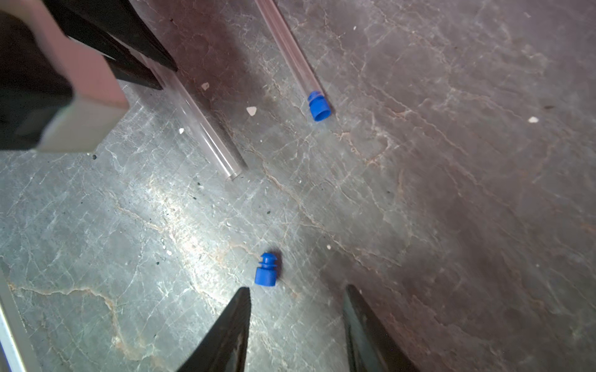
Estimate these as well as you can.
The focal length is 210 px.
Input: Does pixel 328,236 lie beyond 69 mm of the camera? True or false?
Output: true
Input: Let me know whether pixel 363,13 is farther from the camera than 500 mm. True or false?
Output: false
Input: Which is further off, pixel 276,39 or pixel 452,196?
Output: pixel 276,39
